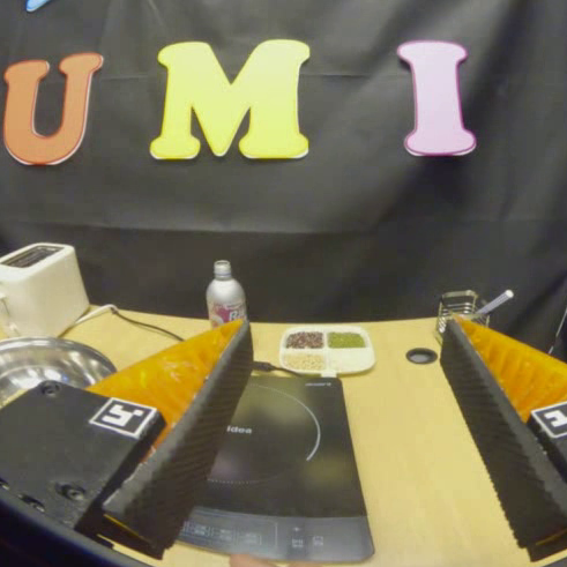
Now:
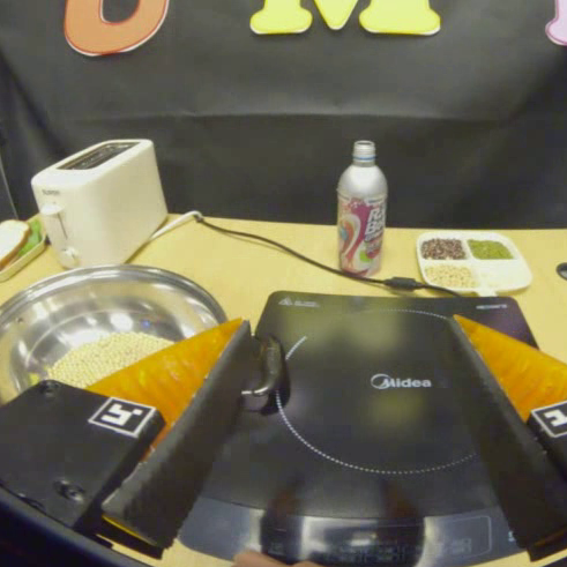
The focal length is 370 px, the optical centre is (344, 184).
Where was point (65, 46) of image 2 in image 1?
[4, 152]
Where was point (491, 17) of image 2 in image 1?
[355, 136]
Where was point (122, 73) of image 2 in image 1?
[50, 182]
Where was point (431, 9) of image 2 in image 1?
[300, 133]
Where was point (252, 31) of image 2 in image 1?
[151, 156]
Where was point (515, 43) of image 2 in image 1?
[375, 160]
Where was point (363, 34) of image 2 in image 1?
[242, 159]
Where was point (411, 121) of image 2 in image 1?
[284, 236]
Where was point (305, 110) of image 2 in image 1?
[195, 225]
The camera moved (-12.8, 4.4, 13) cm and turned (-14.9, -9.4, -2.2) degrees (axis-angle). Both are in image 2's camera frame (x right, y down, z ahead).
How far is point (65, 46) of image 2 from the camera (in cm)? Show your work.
Same point in image 1: (4, 152)
Lens distortion: too large to triangulate
Depth ≈ 61.4 cm
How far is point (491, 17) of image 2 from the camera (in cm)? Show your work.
Same point in image 1: (355, 136)
Lens distortion: too large to triangulate
Depth ≈ 60.6 cm
